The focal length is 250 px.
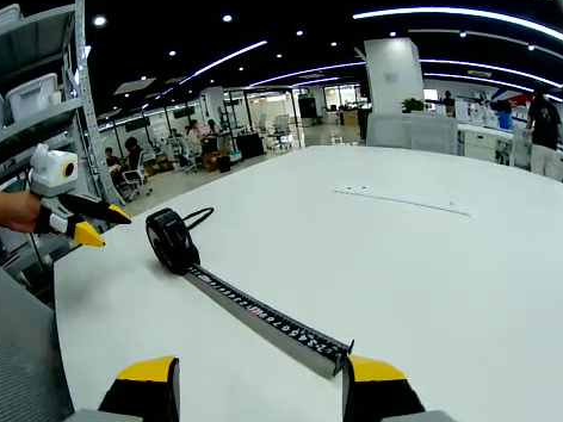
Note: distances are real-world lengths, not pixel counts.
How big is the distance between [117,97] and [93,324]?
249.21 inches

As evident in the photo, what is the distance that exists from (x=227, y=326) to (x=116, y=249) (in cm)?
36.0

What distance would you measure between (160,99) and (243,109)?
208.6 centimetres

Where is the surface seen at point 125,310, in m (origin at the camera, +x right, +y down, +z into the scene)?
(-0.197, 0.122, 0.256)

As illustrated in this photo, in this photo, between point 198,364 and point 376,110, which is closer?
point 198,364

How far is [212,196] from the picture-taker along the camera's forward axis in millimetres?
657

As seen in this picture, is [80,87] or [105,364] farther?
[80,87]

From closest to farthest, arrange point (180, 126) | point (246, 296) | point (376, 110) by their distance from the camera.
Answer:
point (246, 296) < point (376, 110) < point (180, 126)

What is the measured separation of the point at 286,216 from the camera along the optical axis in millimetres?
456

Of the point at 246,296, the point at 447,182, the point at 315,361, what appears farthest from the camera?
the point at 447,182

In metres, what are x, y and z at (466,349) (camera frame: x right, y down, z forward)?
(0.164, 0.111, 0.148)

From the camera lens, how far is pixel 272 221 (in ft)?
1.455

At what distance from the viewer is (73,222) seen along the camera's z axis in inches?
10.39

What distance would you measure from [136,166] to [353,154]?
4.074m

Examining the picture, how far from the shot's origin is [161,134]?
5.331 m

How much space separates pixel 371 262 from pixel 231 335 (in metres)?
0.184

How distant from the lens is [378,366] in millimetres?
81

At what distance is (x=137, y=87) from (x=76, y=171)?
582.8cm

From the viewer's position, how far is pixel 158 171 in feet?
17.222

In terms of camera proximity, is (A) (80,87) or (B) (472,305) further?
(A) (80,87)

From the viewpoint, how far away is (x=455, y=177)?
0.567 metres

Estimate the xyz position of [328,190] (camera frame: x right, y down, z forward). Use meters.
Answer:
(0.106, -0.048, 0.561)

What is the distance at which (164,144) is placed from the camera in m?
5.182
